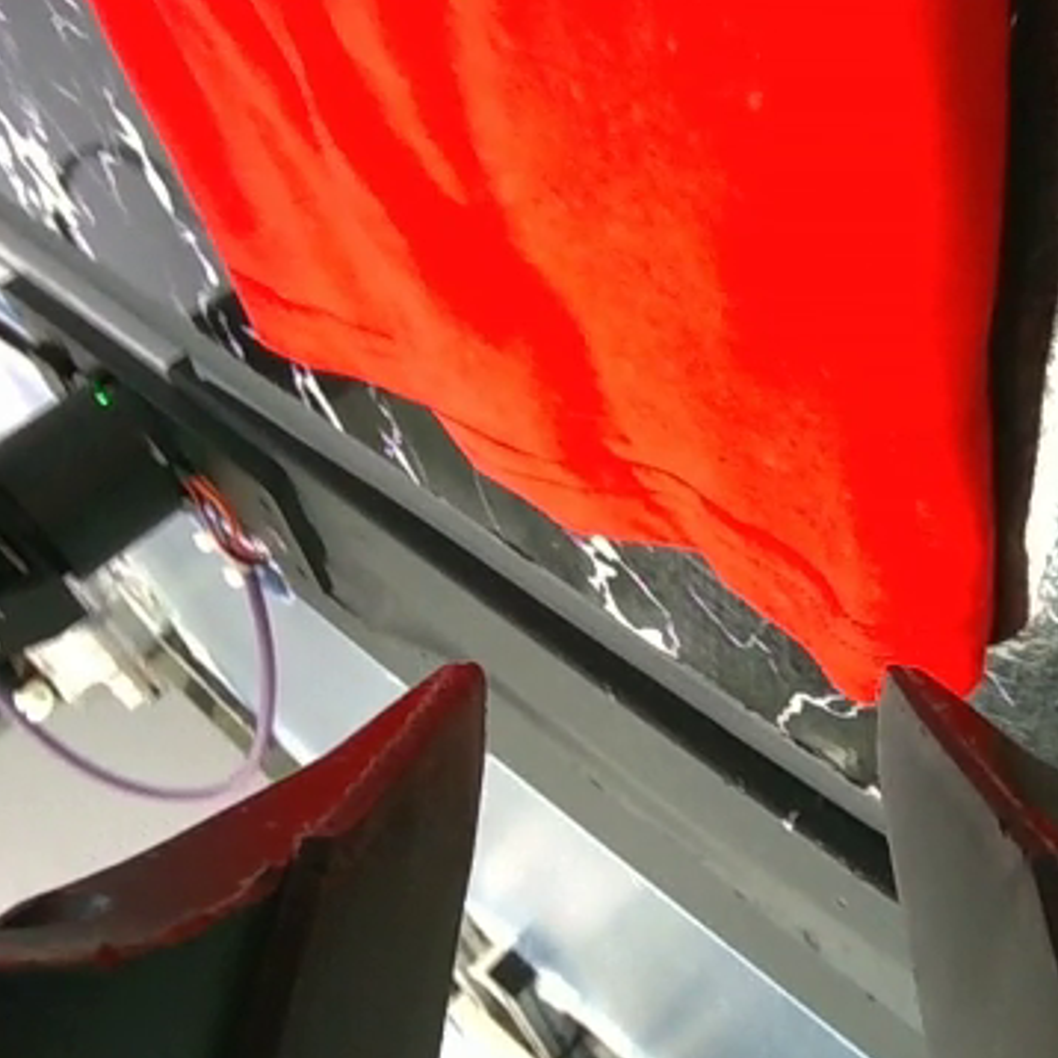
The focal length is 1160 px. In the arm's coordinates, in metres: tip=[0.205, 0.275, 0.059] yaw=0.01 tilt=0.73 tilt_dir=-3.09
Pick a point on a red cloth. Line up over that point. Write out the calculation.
Red cloth: pixel (577, 125)
Spot straight below the gripper: (872, 499)
Gap right in the image ≈ -0.059 m
Gap up in the image ≈ 0.036 m
Image right, in the arm's axes = (cos(yaw), sin(yaw)) = (cos(0.01), sin(0.01)) = (1.000, 0.010)
Image up, in the arm's axes = (-sin(yaw), cos(yaw)) = (-0.010, 1.000)
Move = gap right × image right + gap up × image up = -0.059 × (1.000, 0.010) + 0.036 × (-0.010, 1.000) = (-0.059, 0.035) m
Goal = tip + move = (0.205, 0.275) + (-0.059, 0.035) = (0.146, 0.310) m
Distance to move = √((-0.059)² + 0.035²) = 0.069 m
Already lined up (within 0.02 m)? 0.069 ≥ 0.02, so no
